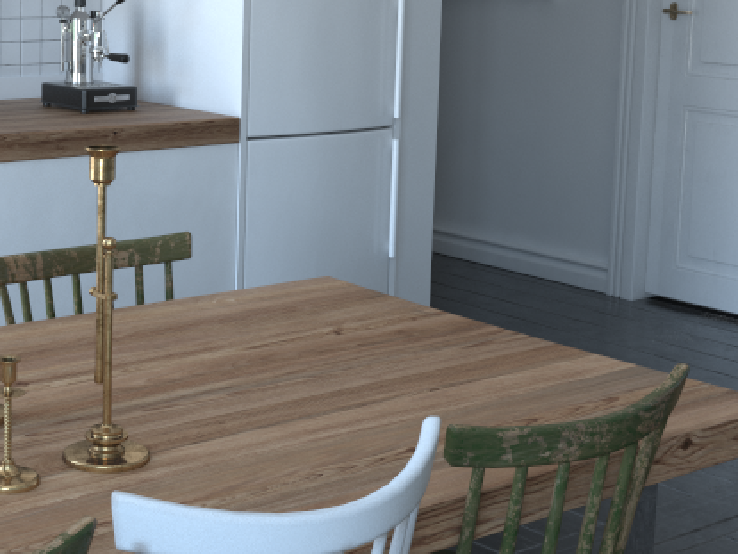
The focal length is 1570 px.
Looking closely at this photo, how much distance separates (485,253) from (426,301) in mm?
1726

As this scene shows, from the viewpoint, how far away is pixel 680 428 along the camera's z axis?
7.53 ft

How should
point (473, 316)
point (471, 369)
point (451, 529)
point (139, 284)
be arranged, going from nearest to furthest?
point (451, 529) < point (471, 369) < point (139, 284) < point (473, 316)

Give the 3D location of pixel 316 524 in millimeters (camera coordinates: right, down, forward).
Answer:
(-55, 250, 1624)

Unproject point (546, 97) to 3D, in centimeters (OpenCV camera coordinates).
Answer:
(72, -74, 651)

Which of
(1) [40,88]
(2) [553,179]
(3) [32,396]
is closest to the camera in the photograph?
(3) [32,396]

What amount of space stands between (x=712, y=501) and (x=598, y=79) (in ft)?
8.41

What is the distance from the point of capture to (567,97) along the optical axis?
6426 mm

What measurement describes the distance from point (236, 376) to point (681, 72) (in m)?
4.00

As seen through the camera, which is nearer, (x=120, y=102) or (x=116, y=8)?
(x=120, y=102)

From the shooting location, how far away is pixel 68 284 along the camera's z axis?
4085 millimetres

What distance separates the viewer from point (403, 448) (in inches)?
84.7

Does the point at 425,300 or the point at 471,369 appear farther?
the point at 425,300

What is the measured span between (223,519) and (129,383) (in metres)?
0.84

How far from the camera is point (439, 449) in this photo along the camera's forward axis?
2152mm

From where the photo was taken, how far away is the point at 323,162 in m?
4.59

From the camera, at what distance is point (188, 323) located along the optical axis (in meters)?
2.74

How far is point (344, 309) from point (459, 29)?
4076 mm

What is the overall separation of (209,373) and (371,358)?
11.2 inches

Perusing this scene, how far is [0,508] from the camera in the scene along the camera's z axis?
6.07 ft

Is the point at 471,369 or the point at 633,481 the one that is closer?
the point at 633,481

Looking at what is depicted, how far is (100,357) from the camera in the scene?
2025 mm

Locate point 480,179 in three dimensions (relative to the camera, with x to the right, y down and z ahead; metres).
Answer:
(0.47, -0.42, 6.83)
